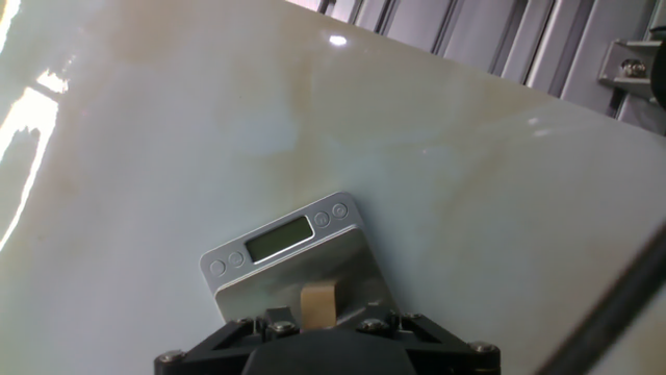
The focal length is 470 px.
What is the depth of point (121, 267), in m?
0.304
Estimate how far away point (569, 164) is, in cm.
30.3
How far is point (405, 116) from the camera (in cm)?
30.6
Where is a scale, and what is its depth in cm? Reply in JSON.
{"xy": [308, 249], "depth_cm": 28.8}
